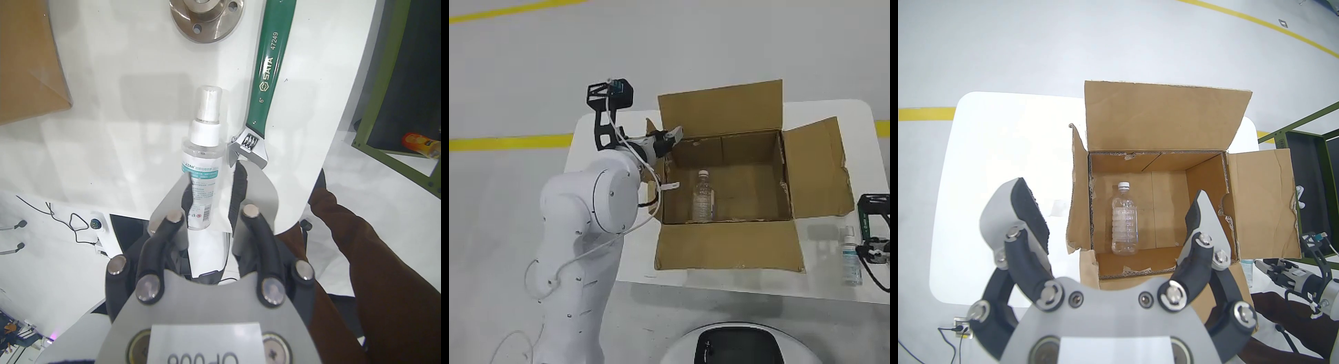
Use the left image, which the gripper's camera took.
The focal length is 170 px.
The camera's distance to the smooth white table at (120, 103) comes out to 16.8 centimetres.
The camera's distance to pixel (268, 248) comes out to 6.6 centimetres.
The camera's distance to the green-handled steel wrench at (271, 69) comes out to 12.6 centimetres.
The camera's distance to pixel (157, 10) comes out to 12.6 centimetres.
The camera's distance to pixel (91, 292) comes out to 165.2 centimetres.
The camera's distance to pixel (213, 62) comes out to 13.9 centimetres.
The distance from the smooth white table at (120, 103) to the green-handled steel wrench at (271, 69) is 14.7 centimetres.
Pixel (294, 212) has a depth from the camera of 19.8 centimetres.
